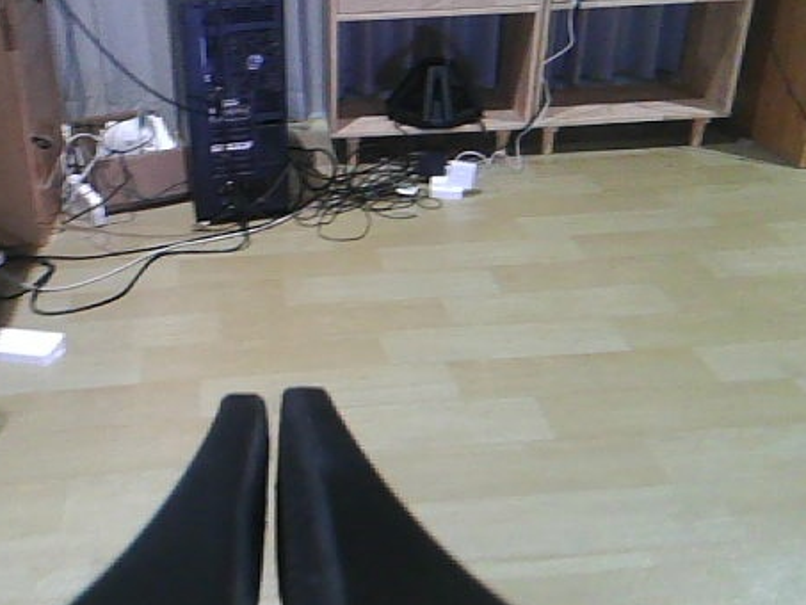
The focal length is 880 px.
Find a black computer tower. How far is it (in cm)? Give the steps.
Pixel: (225, 6)
Opposite edges: (177, 94), (285, 85)
Size in pixels = √((285 - 177)² + (94 - 85)²) = 108 px
Actual size ≈ 27.1 cm
Distance = focal length × actual size / size in pixels = 880 × 27.1 / 108 = 220.8 cm
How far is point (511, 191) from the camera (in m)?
2.434
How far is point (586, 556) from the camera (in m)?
1.276
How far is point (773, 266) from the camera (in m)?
2.016
